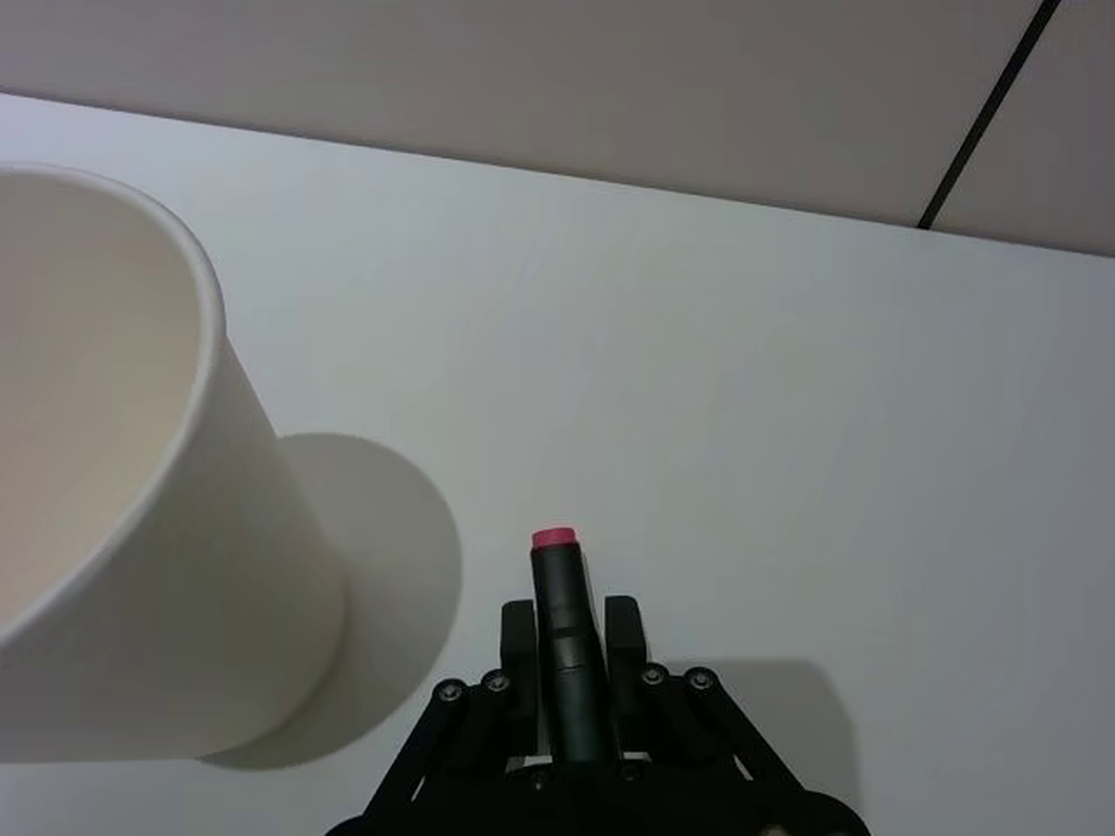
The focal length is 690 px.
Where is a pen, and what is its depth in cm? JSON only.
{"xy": [567, 643], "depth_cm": 15.0}
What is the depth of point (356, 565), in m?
0.192
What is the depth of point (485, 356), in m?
0.225
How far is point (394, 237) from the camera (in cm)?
24.8
